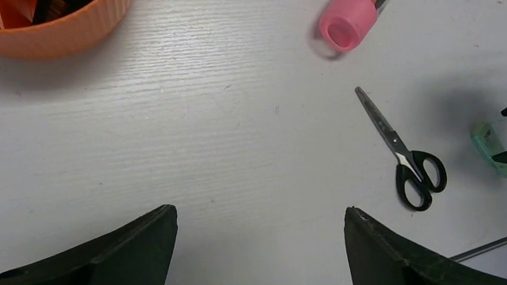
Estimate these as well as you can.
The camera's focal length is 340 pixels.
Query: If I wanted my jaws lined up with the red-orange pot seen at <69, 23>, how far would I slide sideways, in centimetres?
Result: 9.7 cm left
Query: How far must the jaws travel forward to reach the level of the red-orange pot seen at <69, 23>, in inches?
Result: Approx. 3.3 in
